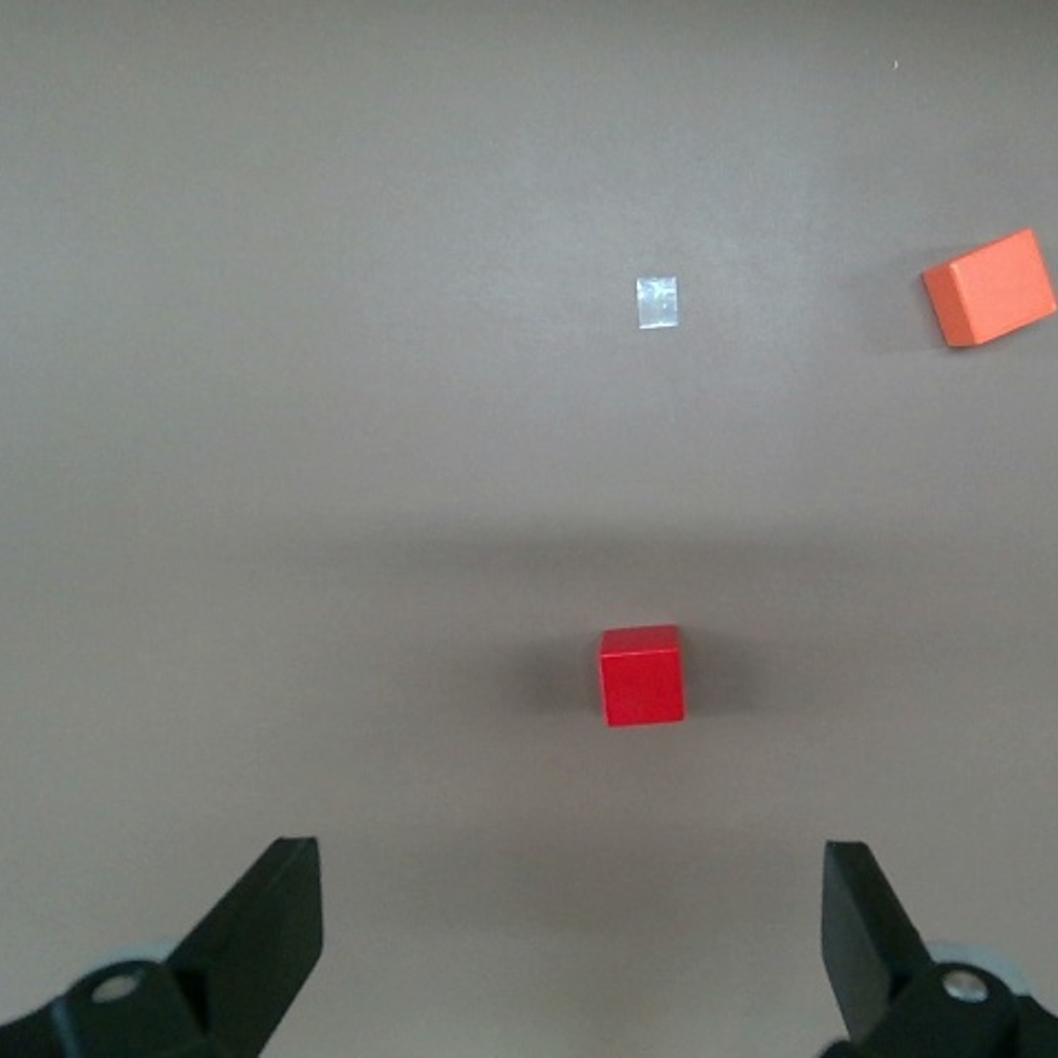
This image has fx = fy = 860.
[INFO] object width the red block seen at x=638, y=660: 0.05 m.
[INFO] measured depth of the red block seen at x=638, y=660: 0.52 m.
